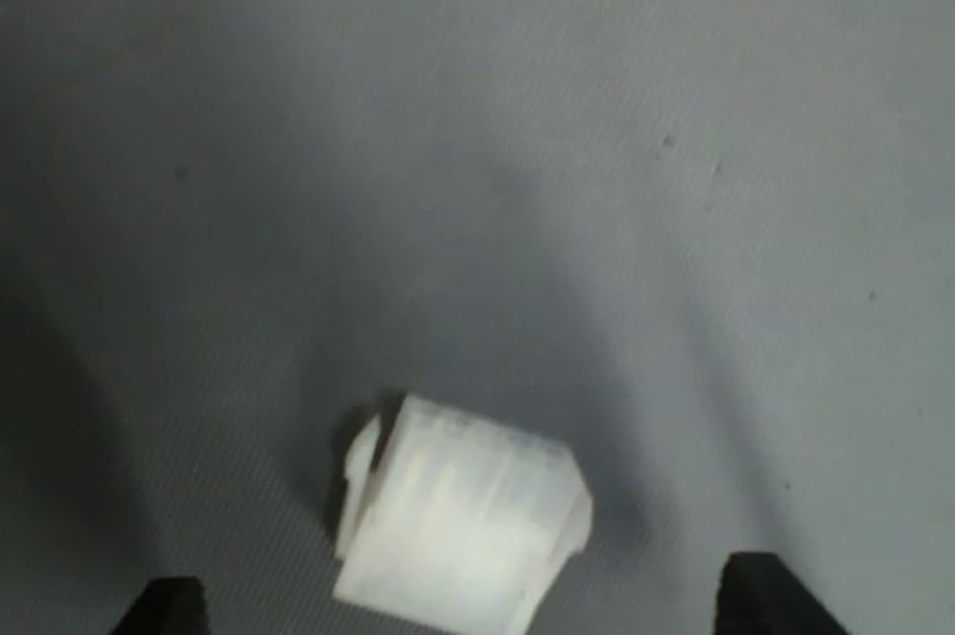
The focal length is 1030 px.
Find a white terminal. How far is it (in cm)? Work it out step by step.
Pixel: (467, 519)
Opposite edges: (347, 489), (569, 557)
Apparent size = sqrt((569 - 347)^2 + (557 - 489)^2) = 232 px
Real size ≈ 3.0 cm
Distance = focal length * real size / apparent size = 1030 * 3.0 / 232 = 13.3 cm
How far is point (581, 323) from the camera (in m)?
0.128
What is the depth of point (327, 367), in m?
0.128
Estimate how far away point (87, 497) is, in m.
0.132
